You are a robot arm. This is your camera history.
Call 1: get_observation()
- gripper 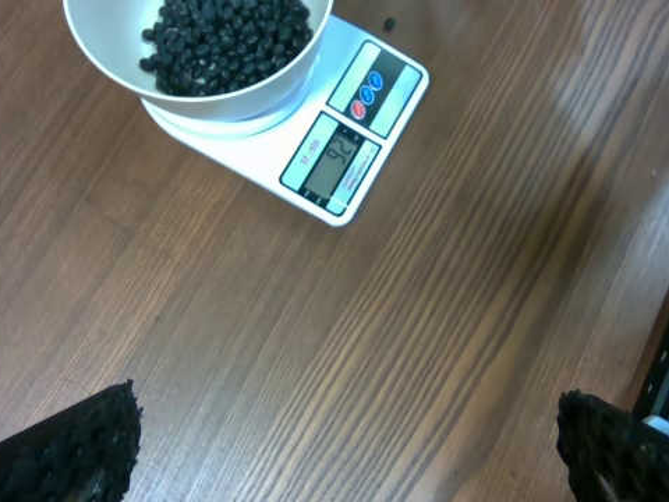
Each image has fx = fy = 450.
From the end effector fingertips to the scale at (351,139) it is 0.28 metres.
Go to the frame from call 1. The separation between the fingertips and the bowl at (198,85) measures 0.30 metres.
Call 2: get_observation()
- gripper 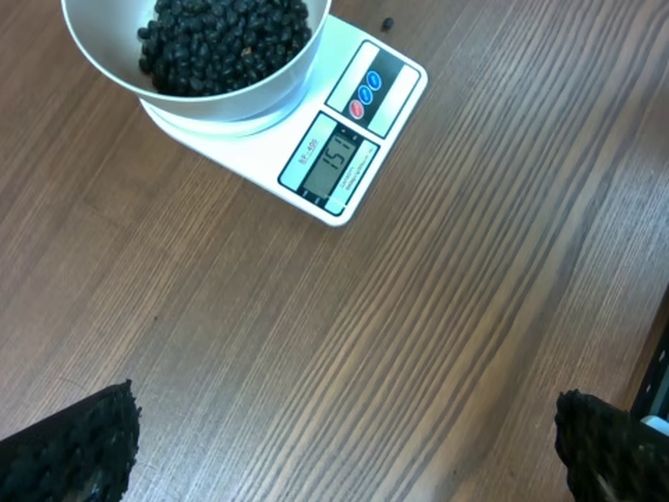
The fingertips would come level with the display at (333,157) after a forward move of 0.27 metres.
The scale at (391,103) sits 0.31 metres from the gripper's fingertips.
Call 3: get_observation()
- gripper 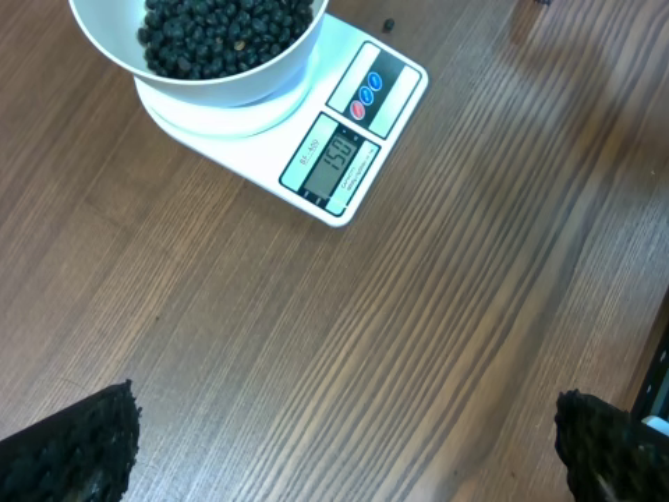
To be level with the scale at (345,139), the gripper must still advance 0.28 metres.
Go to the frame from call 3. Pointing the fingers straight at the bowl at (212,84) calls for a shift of 0.09 metres to the left and 0.04 metres up.
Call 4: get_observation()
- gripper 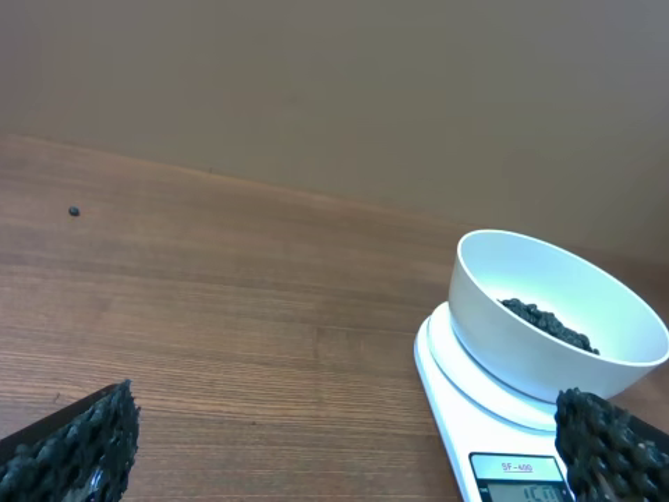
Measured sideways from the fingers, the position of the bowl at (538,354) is 0.12 metres to the right.
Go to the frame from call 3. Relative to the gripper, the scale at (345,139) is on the left.
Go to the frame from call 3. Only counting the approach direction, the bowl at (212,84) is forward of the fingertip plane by 0.21 metres.
